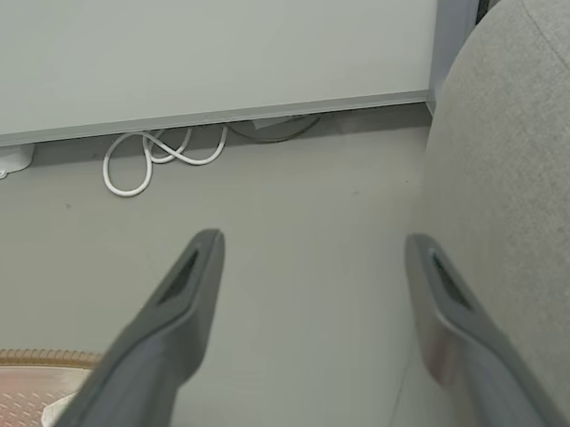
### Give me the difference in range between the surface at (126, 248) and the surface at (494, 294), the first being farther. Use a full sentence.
Compared with the surface at (494, 294), the surface at (126, 248) is farther from the lens by 40.3 cm.

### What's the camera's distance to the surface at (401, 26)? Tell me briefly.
The camera depth at the surface at (401, 26) is 59.4 cm.

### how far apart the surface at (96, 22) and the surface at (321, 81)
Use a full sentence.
Measured in 3D, the distance from the surface at (96, 22) to the surface at (321, 81) is 30.1 cm.

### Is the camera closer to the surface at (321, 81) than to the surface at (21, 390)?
No.

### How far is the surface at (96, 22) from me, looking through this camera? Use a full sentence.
In this image, the depth of the surface at (96, 22) is roughly 59.3 cm.

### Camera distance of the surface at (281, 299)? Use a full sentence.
The surface at (281, 299) has a depth from the camera of 54.1 cm.

